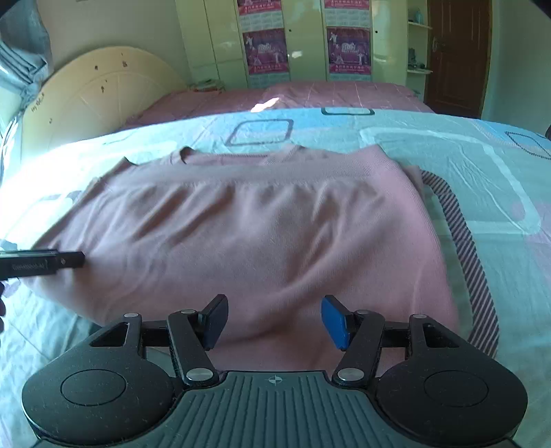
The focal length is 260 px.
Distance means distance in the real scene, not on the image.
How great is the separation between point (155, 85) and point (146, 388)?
7.257 ft

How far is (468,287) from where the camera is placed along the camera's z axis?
16.8 centimetres

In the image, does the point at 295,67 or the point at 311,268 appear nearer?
the point at 311,268

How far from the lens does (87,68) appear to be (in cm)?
96.3

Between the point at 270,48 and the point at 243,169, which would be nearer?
the point at 243,169

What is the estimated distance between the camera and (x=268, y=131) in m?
0.41

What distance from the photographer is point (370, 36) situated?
1.60 meters

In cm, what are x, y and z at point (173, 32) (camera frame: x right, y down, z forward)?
(-94.6, -190.2, 167.4)

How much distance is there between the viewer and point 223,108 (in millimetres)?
1456

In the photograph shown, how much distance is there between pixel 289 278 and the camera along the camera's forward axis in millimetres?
199

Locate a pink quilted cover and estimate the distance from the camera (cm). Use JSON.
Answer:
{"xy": [327, 95], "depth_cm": 128.0}

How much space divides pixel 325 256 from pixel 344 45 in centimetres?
234.0

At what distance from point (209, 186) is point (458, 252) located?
0.901 feet

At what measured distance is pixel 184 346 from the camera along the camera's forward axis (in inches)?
2.76

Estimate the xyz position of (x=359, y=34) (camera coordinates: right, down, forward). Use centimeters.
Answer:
(71.9, -175.2, 161.7)

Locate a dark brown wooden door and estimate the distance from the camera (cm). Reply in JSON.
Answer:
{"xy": [458, 55], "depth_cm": 169.4}

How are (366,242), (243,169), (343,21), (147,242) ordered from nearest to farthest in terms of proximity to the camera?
(366,242)
(147,242)
(243,169)
(343,21)

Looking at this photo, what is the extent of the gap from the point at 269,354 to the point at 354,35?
243.9 cm

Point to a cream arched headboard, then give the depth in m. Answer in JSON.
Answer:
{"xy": [103, 100], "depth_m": 1.176}

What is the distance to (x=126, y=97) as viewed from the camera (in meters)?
1.36
